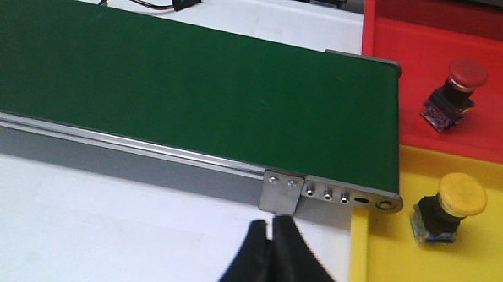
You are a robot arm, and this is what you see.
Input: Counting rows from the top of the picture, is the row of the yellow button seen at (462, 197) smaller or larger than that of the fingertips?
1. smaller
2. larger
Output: 1.
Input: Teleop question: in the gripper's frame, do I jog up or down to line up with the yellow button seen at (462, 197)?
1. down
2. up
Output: 1.
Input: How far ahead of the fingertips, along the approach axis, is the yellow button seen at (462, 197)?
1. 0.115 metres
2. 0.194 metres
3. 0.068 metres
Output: 2.
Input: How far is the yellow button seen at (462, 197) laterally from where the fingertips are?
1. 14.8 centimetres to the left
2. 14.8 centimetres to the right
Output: 2.
